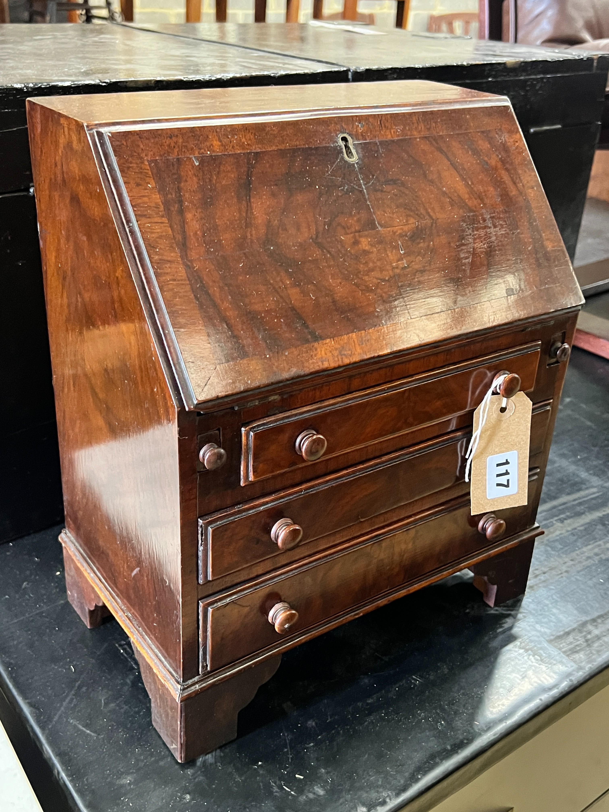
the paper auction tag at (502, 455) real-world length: 9.2 cm
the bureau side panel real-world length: 40.4 cm
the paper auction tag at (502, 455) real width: 4.1 cm
